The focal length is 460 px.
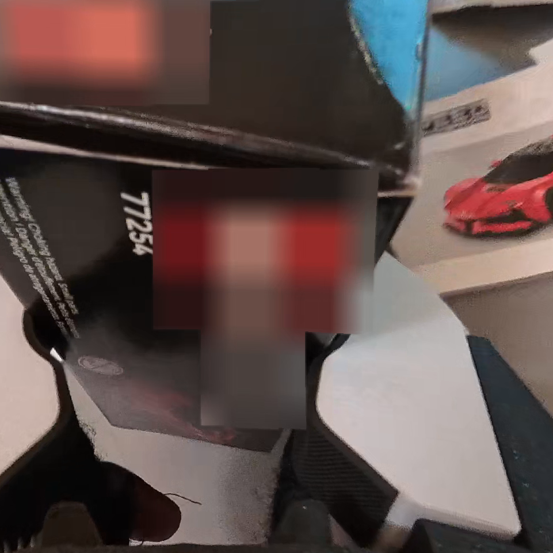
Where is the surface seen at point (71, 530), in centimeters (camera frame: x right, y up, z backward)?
(-2.6, -3.2, -5.5)

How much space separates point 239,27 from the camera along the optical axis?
64mm

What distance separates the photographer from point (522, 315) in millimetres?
243

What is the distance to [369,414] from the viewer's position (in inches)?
3.06

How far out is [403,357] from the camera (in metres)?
0.090

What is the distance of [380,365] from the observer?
3.42 inches

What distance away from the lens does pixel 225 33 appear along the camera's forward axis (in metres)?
0.063

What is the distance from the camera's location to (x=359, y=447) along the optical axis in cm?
7.2

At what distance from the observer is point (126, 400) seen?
0.118 metres

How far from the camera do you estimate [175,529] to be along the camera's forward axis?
0.178m

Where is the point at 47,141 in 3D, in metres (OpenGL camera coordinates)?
(-0.030, 0.017, -0.054)
